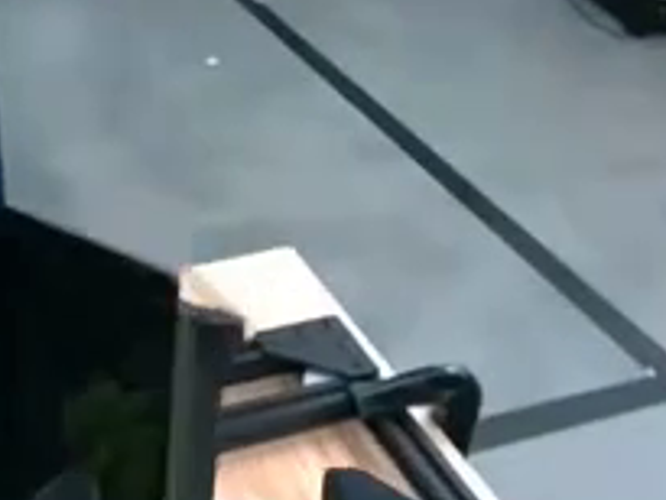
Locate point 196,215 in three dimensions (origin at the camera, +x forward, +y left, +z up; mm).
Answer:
(2510, 328, 80)

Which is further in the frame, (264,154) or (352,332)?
(264,154)

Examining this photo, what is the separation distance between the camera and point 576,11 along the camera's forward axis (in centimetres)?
382.2

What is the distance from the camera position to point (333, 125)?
9.814ft

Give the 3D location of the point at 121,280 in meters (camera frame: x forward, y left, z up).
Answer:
(0.112, 0.023, -0.003)

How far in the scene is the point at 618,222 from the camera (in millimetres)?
2673

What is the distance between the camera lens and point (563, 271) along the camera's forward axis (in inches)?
97.09

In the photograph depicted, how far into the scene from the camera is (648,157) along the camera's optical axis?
116.72 inches

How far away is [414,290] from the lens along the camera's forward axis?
233.8 centimetres

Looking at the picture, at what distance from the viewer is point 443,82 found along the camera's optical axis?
10.740 ft

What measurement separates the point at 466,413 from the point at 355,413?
6.8cm

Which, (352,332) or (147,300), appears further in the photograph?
(352,332)

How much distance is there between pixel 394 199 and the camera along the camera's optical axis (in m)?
2.67

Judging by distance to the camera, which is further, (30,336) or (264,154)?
(264,154)

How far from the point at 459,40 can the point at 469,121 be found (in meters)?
0.56

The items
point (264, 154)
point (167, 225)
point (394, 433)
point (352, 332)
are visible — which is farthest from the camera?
point (264, 154)

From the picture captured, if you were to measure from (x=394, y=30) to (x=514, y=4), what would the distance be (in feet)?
1.65

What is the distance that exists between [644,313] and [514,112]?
0.95 meters

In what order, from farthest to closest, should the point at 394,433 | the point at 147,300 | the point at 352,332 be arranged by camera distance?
the point at 352,332 > the point at 394,433 > the point at 147,300

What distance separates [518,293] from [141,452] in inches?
90.65

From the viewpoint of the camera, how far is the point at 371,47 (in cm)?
345.1

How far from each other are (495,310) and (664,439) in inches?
17.67

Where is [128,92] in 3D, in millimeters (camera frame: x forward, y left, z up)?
(3048, 595, 455)
